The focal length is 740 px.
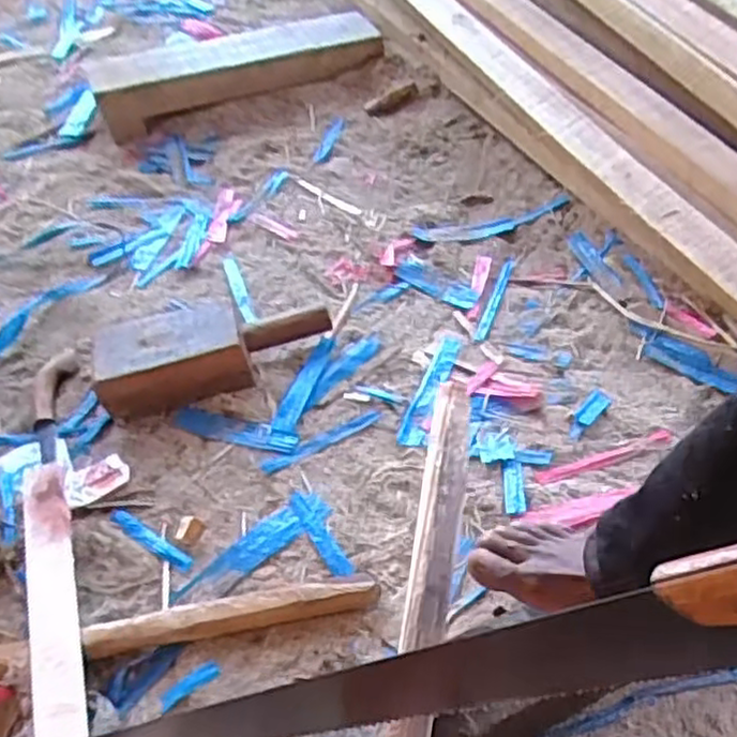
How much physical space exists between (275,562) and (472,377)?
34.5 cm

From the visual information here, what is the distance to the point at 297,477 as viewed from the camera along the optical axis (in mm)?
908

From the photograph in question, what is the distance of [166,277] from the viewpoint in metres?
1.231

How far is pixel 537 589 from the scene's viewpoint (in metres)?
0.589

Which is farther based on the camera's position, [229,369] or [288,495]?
[229,369]

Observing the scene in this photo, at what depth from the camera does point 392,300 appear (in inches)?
44.46

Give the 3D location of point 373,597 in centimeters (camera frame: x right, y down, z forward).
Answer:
(0.9, 23.8, 75.0)

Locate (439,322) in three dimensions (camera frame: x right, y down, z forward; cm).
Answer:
(11.1, -5.8, 107.8)

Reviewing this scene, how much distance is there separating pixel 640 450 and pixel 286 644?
461 millimetres

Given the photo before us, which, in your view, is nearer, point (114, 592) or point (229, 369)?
point (114, 592)

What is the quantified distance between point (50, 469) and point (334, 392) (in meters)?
0.329

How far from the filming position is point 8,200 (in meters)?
1.429

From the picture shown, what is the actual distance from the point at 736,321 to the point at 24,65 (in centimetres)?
153.9

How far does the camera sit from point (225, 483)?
3.036ft

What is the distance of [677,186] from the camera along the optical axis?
3.443 feet

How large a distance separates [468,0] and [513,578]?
1.247m

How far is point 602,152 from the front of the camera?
1.131 meters

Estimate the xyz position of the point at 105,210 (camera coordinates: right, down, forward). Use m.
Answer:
(-0.405, -0.242, 1.380)

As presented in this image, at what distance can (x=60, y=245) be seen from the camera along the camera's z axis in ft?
4.346

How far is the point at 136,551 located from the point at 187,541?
0.060 metres
